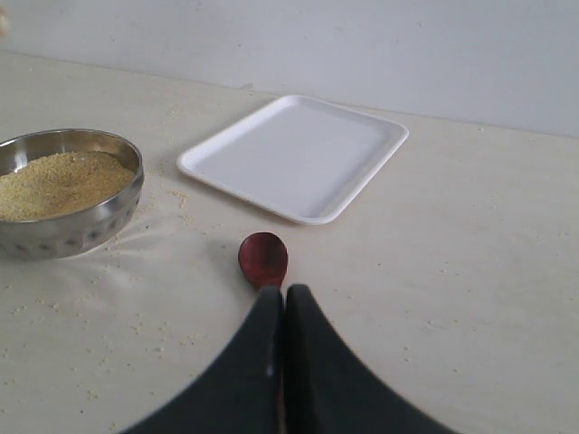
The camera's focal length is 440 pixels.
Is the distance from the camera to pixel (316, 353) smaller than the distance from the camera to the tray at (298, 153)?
yes
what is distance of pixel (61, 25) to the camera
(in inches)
about 28.5 in
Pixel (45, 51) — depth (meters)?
about 0.759 m
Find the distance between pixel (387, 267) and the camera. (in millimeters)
about 391 mm
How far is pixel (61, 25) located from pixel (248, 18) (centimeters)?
about 31.8 cm
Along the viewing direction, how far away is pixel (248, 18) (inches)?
about 25.2 in
